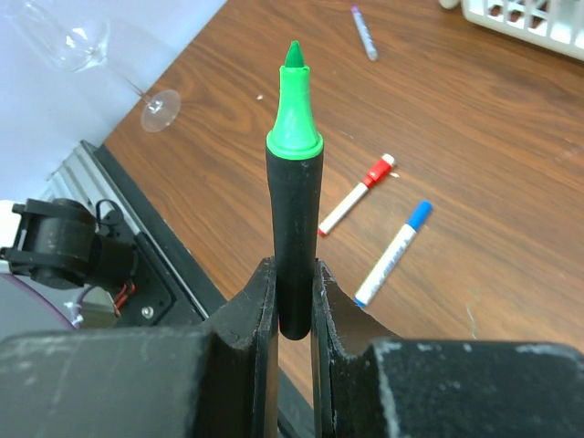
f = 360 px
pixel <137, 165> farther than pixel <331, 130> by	12.7 cm
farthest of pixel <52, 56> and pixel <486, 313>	pixel <52, 56>
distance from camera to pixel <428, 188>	36.2 cm
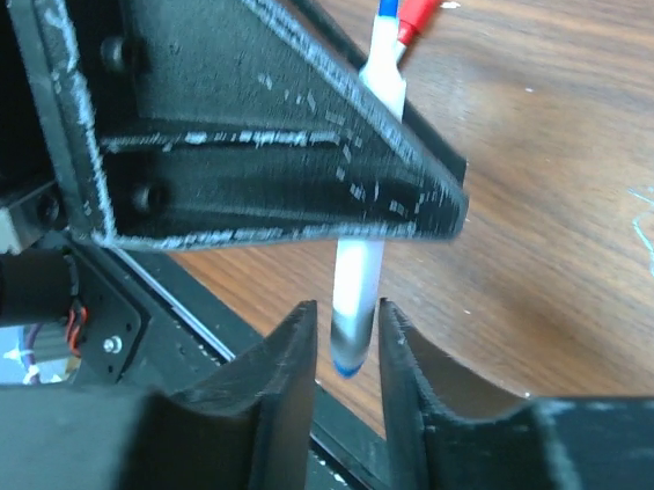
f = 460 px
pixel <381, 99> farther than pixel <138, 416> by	6.8 cm
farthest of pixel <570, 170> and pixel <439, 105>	pixel <439, 105>
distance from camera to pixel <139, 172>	10.1 cm
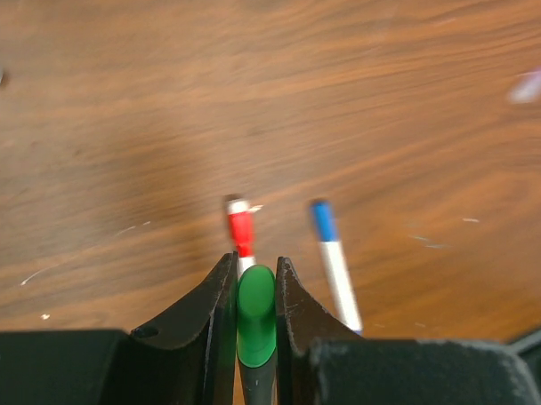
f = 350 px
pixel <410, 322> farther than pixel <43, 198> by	11.8 cm
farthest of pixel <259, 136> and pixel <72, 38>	pixel <259, 136>
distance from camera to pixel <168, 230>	23.3 cm
